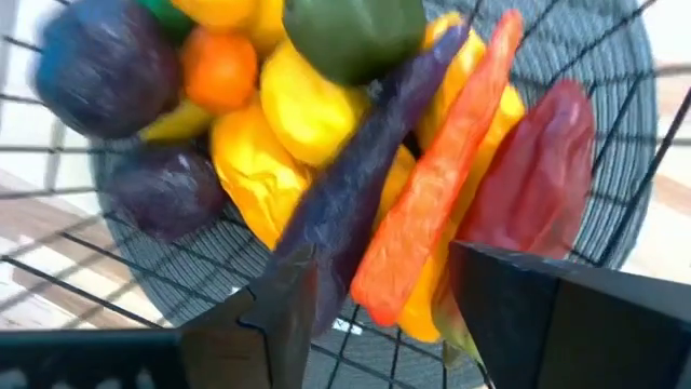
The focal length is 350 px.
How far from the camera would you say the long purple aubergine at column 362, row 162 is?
0.148 m

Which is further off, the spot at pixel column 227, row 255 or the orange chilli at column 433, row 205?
the spot at pixel column 227, row 255

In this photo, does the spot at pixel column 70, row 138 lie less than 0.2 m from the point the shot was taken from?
nope

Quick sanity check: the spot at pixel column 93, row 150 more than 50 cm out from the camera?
nope

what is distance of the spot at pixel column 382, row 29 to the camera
0.136 m

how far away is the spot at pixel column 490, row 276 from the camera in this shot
0.077 m

